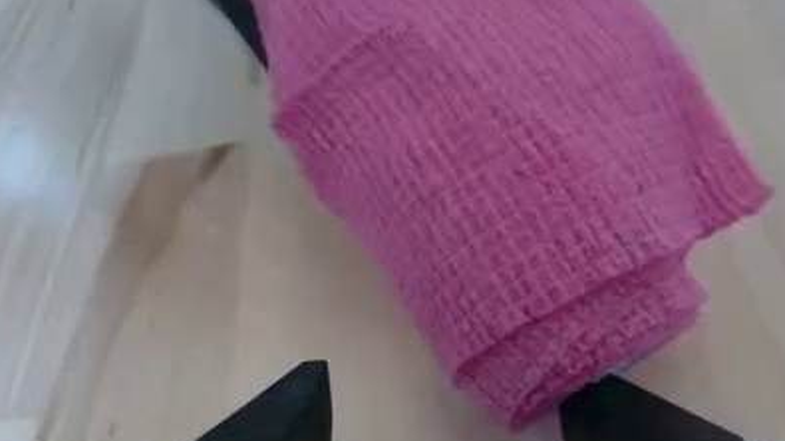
In the wrist camera image, does the gripper need to move up or down to point straight at the fabric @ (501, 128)? Up
Estimate depth: the fabric. Round it. 4 inches
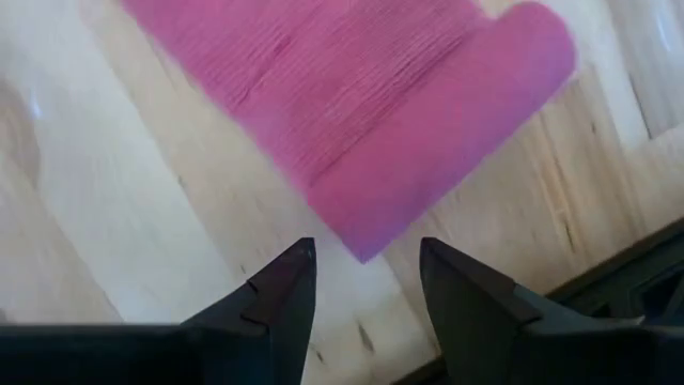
In the wrist camera image, does the gripper need to move up or down to point straight at the red-pink cloth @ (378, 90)? Up
Estimate depth: the red-pink cloth. Round it. 5 inches
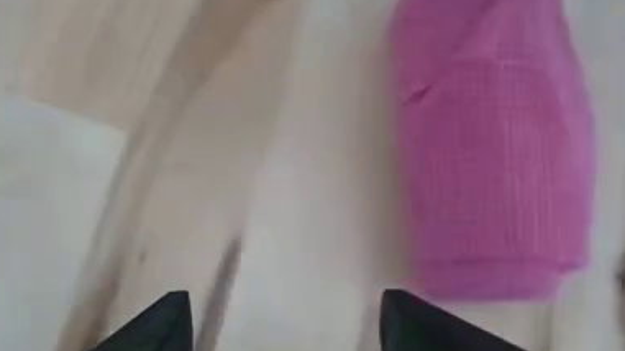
In the wrist camera image, does the gripper need to move up or down to point straight at the fabric @ (488, 74)? Up
Estimate depth: the fabric @ (488, 74). Round it. 6 inches
